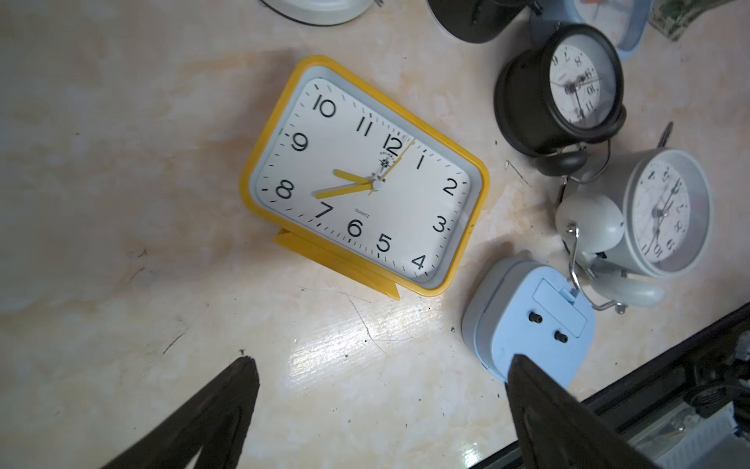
end effector lateral offset to the small black clock at x=559, y=89 (centimeters):
14.1 to the right
sideways move to the white clock at x=657, y=211 (centimeters):
23.2 to the right
EE vertical move in image to aim at the yellow rectangular clock at x=365, y=179:
up
tool tip to the small black clock at x=559, y=89 along axis (centimeters):
16.3
the face-down blue clock at x=531, y=321 side relative to gripper (left/right):
right
forward gap from the jaw tips along the gripper's axis to the face-down blue clock at x=531, y=321 (centimeters):
8.1
gripper lateral delta to the yellow rectangular clock at x=365, y=179 (centimeters):
0.8 to the left
Own-frame vertical fingertip shift toward the small black clock at x=559, y=89:
up
